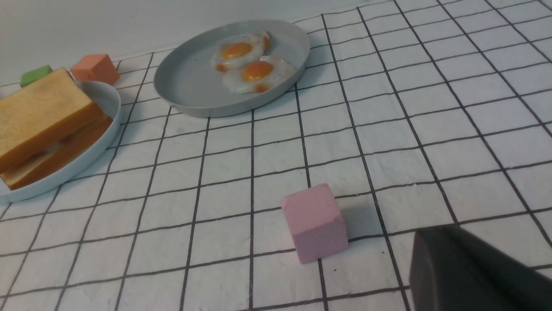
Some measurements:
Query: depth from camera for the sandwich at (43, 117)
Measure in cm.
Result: 39 centimetres
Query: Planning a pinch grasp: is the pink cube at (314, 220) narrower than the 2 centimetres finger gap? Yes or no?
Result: No
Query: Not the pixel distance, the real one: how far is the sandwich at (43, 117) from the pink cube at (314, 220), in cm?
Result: 31 centimetres
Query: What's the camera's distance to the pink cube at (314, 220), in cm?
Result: 25 centimetres
